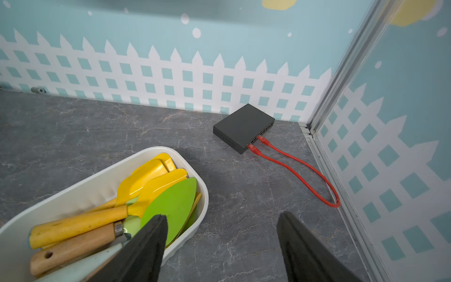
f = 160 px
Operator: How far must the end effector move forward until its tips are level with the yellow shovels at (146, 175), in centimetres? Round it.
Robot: It's 16 centimetres.
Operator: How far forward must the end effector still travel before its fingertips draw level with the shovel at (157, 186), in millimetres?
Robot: Around 145 millimetres to go.
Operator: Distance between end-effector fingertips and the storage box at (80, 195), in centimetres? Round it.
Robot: Close to 26 centimetres.
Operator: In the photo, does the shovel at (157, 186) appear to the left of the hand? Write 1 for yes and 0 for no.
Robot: 1
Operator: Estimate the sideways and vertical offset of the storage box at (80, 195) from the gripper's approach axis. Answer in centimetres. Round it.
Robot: Move 22 centimetres left and 10 centimetres down.
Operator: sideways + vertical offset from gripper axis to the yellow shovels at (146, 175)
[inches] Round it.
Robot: Move 5 inches left and 4 inches down.
